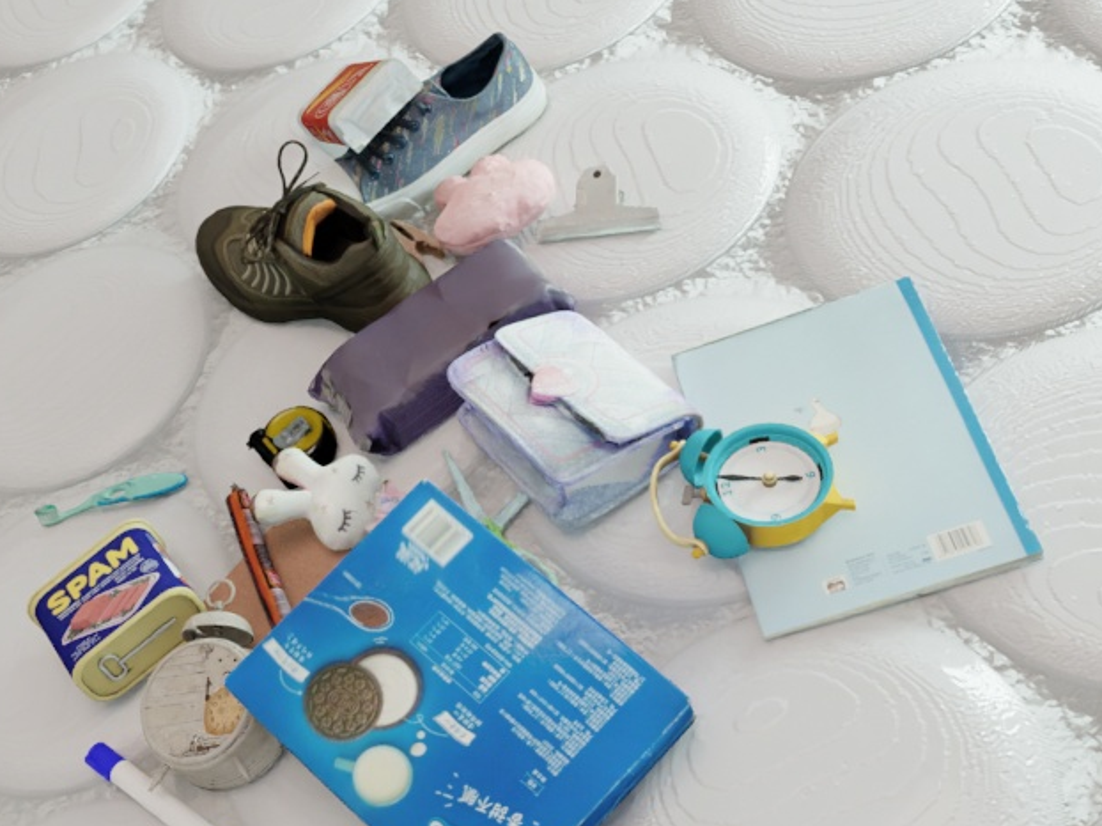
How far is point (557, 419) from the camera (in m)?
1.143
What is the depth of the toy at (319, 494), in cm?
121.3
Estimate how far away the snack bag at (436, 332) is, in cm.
126.3
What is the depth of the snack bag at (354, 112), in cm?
138.0
